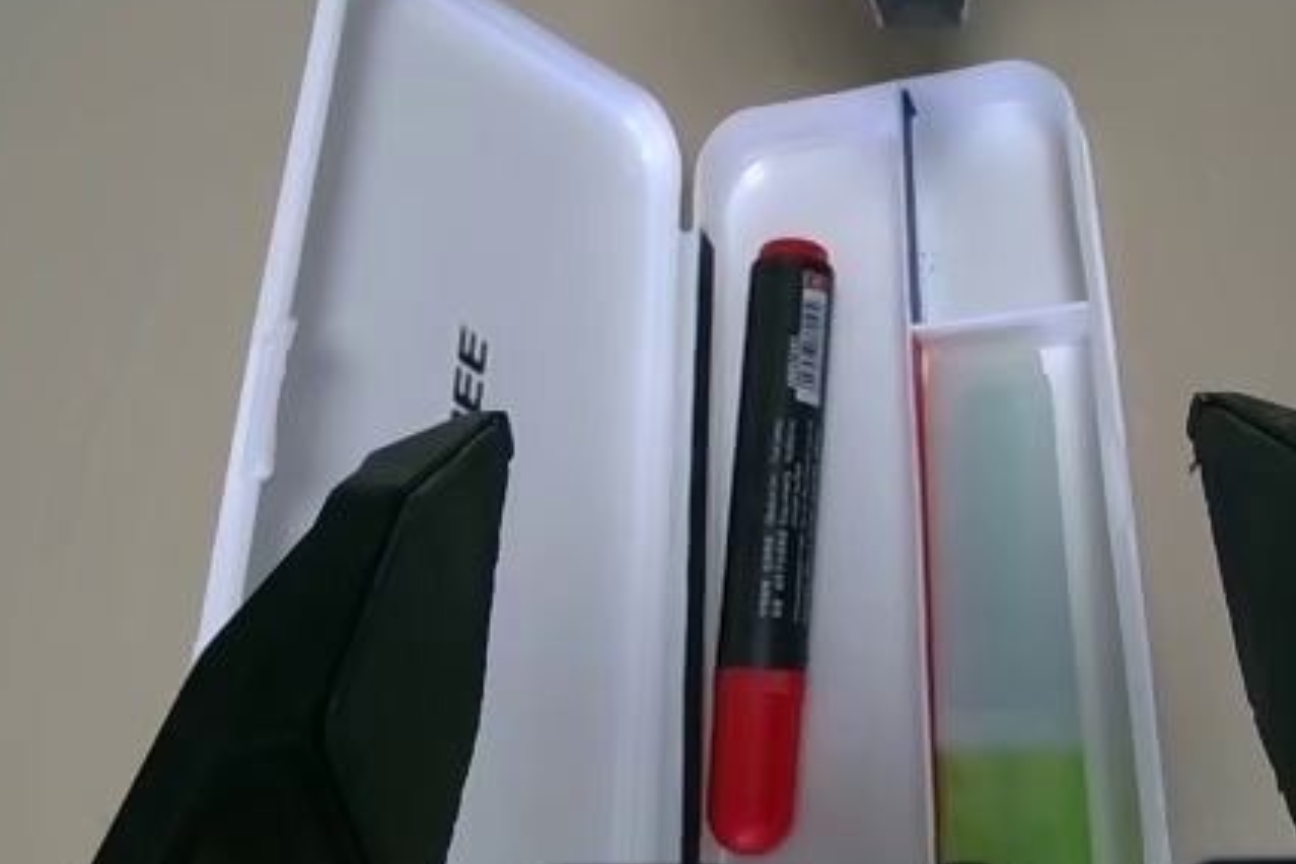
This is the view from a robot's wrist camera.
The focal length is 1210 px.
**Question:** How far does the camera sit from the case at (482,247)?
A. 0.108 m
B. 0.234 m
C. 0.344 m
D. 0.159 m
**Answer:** B. 0.234 m

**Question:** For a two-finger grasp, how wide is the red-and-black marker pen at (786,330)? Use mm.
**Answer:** 17 mm.

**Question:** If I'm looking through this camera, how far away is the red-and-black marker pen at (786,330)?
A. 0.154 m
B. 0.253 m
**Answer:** B. 0.253 m

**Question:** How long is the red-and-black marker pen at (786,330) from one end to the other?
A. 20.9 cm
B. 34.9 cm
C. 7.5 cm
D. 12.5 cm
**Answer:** D. 12.5 cm

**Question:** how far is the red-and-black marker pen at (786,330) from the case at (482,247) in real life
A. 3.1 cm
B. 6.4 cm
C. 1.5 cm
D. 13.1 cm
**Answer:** B. 6.4 cm

